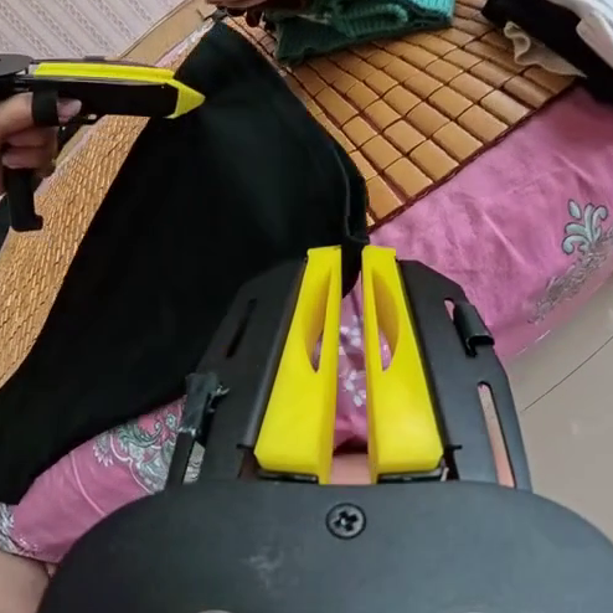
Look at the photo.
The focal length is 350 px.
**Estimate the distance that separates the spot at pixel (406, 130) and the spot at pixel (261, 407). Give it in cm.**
25.1 centimeters

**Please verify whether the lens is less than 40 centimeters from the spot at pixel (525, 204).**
yep

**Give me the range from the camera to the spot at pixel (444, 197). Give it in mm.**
213 millimeters

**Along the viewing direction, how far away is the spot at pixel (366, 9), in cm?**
27.5 centimeters

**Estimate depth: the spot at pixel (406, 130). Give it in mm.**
245 millimeters

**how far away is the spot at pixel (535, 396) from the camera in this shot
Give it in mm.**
560 millimeters

